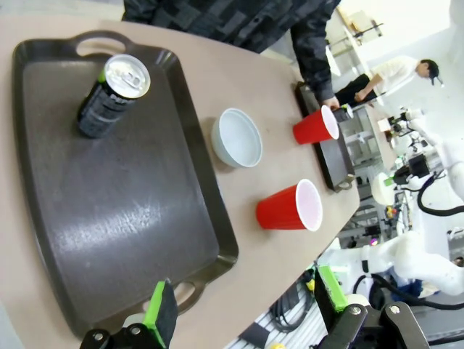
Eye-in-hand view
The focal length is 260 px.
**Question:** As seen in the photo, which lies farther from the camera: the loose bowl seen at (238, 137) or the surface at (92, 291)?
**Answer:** loose bowl seen at (238, 137)

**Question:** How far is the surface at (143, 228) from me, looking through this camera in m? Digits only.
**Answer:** 0.351

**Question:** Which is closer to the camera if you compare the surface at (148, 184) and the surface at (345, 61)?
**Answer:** surface at (148, 184)

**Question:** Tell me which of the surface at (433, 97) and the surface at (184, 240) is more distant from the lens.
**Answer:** surface at (433, 97)

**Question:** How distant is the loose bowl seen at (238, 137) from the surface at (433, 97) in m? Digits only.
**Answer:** 4.132

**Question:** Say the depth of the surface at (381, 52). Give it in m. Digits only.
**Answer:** 3.335

